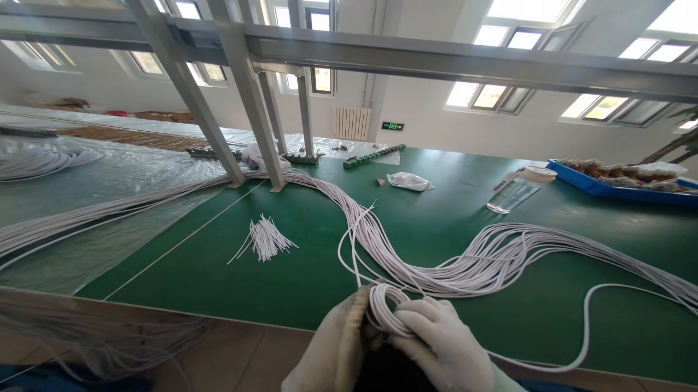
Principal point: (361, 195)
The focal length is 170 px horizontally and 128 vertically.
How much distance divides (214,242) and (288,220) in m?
0.167

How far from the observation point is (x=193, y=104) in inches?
15.46

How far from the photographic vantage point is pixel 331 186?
58.2 centimetres

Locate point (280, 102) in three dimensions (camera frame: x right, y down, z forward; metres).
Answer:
(-1.198, -1.835, 2.540)

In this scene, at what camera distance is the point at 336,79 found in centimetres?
220.1

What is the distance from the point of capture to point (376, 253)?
0.374 m

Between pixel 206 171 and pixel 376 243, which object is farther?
pixel 206 171

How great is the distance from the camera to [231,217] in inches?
17.98

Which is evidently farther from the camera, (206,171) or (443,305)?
(206,171)

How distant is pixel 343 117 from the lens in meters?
2.717

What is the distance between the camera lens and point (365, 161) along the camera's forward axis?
2.740 feet

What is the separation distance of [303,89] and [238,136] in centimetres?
71.5

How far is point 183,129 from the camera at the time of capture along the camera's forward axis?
3.427 ft

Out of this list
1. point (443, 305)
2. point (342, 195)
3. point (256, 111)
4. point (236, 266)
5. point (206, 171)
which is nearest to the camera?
point (443, 305)

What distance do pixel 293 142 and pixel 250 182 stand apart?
527 mm

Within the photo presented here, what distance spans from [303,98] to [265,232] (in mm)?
623

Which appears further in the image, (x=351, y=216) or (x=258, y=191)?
(x=258, y=191)

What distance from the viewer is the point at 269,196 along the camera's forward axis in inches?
21.94

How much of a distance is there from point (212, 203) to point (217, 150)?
203 mm

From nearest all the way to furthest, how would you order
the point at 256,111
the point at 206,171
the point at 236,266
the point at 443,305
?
the point at 443,305
the point at 236,266
the point at 256,111
the point at 206,171

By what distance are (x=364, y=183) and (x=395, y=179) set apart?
131 mm

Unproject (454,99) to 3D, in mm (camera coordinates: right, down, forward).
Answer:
(1438, -1989, 2643)

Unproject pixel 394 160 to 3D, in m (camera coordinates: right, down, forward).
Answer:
(0.178, -0.256, 0.922)
